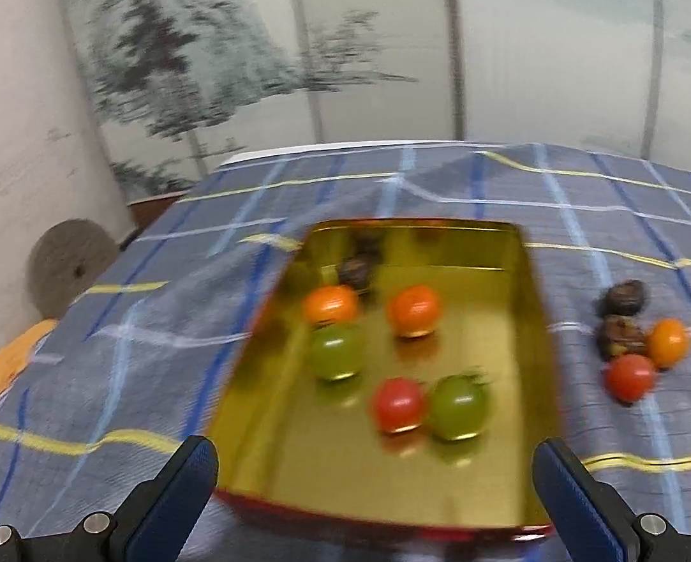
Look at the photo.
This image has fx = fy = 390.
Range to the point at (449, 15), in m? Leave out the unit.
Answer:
0.725
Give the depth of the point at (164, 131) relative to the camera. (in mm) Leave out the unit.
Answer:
1320
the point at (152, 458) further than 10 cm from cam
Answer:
yes
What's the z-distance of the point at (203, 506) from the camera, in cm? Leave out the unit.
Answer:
8.8
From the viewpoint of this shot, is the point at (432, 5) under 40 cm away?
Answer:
no
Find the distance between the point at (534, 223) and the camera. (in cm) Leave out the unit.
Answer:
37.6
